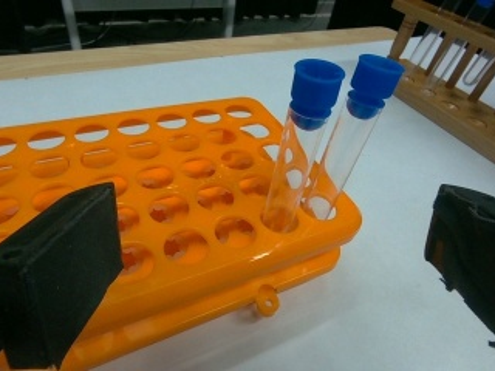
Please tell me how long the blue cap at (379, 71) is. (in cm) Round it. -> 2 centimeters
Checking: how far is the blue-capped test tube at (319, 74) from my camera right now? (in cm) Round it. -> 11 centimeters
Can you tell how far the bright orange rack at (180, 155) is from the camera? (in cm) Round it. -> 18 centimeters
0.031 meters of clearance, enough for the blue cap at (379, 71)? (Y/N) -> Y
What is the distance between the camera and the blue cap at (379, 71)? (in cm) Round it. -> 11 centimeters
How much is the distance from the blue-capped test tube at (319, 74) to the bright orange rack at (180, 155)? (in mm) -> 92 millimeters
